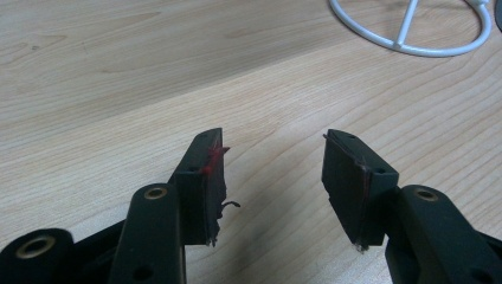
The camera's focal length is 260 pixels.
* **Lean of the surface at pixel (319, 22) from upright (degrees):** 90
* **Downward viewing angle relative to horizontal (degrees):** 57
